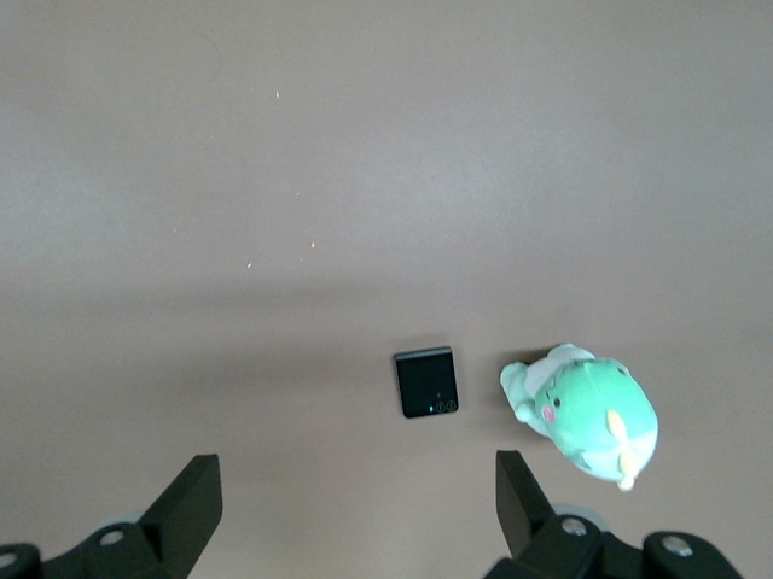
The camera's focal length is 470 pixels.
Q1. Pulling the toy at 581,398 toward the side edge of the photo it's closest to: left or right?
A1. right

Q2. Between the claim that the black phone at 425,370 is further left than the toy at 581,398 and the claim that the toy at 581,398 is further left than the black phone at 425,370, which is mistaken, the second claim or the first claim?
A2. the second claim

